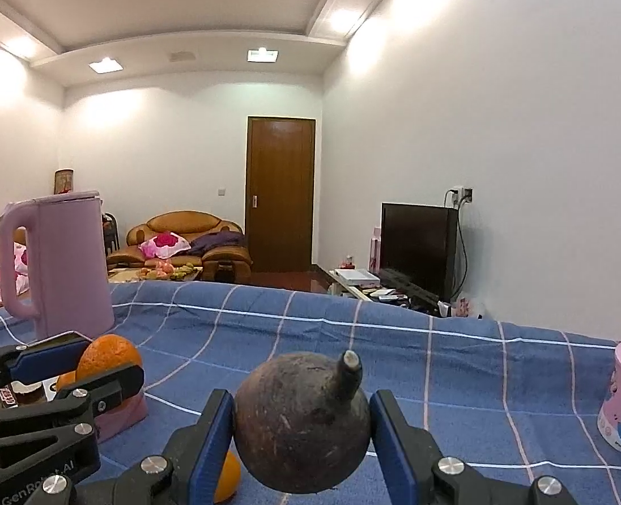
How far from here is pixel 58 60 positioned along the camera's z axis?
2833 mm

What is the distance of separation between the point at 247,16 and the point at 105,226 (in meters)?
2.83

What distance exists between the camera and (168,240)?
344.7 cm

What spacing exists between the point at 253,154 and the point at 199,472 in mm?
4527

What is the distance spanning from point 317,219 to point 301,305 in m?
4.23

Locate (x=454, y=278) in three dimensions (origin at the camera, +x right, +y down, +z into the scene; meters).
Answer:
(0.712, 0.109, 1.622)

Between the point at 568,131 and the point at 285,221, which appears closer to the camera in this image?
the point at 568,131

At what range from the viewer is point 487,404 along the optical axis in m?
0.30

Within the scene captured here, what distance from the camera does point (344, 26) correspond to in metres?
3.04

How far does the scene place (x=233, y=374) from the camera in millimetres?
354

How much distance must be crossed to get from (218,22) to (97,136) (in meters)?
2.16

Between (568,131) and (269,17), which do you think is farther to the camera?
(269,17)

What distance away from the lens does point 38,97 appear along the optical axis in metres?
2.99

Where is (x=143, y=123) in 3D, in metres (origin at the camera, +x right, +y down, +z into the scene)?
(-2.115, -1.755, 3.939)

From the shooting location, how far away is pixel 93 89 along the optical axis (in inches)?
145.84

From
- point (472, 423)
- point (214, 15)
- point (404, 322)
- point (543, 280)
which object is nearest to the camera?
point (472, 423)

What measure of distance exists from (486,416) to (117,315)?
21.41 inches

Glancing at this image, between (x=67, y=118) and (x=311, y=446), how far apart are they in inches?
206.38

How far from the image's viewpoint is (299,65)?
13.344ft

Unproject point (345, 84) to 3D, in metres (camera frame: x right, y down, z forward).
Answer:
(0.384, -1.826, 3.429)

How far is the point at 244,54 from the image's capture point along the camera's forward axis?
369.5cm

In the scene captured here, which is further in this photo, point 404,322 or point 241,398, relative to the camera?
point 404,322

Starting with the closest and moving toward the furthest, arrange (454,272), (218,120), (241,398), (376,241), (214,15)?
1. (241,398)
2. (454,272)
3. (376,241)
4. (214,15)
5. (218,120)
